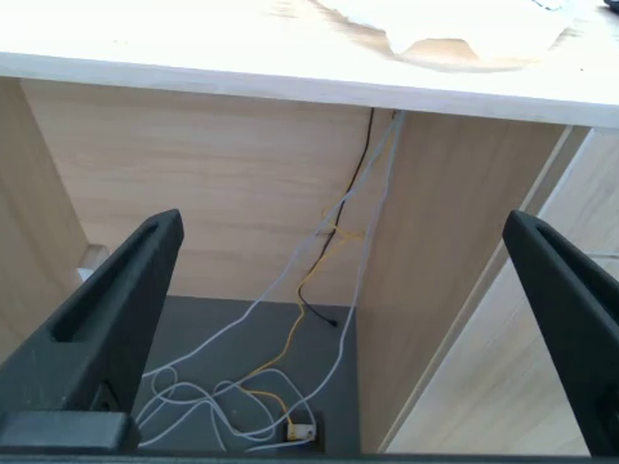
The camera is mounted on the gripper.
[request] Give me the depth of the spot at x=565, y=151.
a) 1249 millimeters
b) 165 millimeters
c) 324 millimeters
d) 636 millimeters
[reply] c
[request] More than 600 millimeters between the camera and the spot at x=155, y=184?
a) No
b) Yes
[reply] b
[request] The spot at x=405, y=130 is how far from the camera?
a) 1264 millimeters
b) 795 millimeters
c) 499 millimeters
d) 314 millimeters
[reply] b
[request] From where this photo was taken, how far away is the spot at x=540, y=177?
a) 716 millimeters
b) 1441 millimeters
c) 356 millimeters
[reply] c
